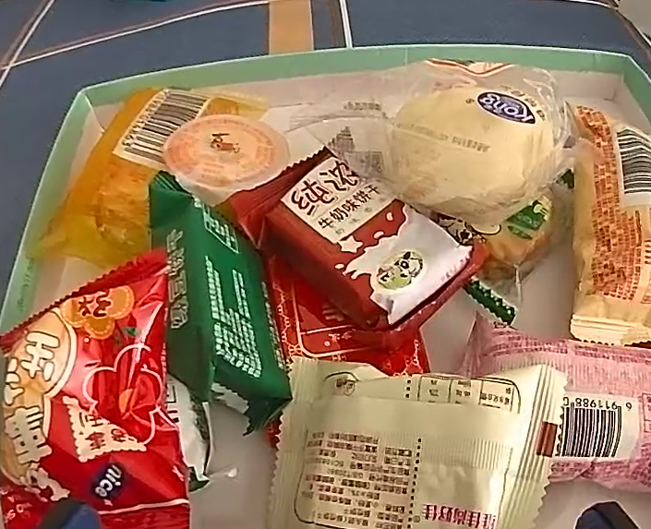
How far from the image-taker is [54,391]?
13.1 centimetres

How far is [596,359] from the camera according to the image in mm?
160

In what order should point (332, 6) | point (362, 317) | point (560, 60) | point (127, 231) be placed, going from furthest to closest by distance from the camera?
point (332, 6) → point (560, 60) → point (127, 231) → point (362, 317)

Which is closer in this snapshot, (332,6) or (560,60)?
(560,60)

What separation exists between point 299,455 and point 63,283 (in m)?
0.134

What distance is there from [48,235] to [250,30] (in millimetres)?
193

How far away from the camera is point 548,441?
0.138 metres

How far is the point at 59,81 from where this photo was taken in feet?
1.085

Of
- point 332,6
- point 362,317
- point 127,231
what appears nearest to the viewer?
point 362,317

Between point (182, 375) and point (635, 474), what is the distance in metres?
0.146

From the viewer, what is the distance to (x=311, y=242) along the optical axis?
19.3cm

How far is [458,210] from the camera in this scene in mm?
181

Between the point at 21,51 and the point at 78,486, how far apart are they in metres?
0.371

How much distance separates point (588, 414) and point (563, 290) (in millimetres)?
67

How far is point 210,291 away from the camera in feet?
0.556

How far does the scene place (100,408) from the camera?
5.39 inches

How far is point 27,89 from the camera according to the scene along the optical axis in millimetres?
333

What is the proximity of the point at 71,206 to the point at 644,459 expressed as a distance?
22.1 centimetres

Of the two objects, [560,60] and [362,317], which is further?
[560,60]

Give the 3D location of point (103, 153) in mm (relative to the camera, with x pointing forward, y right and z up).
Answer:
(213, -88, 46)

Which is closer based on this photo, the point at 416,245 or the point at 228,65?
the point at 416,245

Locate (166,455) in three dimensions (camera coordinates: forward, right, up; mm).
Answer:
(141, -43, -50)

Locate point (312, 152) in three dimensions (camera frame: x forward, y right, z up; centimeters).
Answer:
(21.9, -0.5, 4.4)
